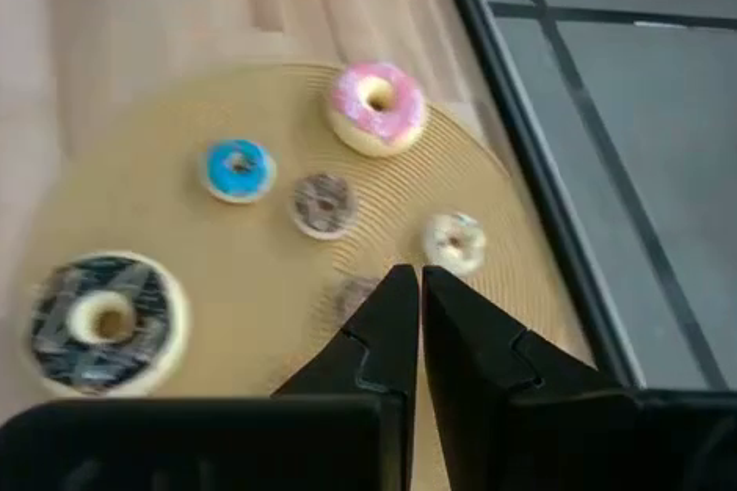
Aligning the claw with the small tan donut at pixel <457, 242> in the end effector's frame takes 1.8 in to the right and 4.1 in down.
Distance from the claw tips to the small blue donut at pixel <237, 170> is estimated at 10.6 in.
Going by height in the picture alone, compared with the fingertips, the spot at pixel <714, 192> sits higher.
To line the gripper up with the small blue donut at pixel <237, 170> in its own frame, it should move 4.3 in to the left and 1.7 in down.
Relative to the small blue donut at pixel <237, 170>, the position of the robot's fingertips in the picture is lower.
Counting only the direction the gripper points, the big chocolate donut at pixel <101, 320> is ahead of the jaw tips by 5.7 in.
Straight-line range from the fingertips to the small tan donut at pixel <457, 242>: 11.0 in.
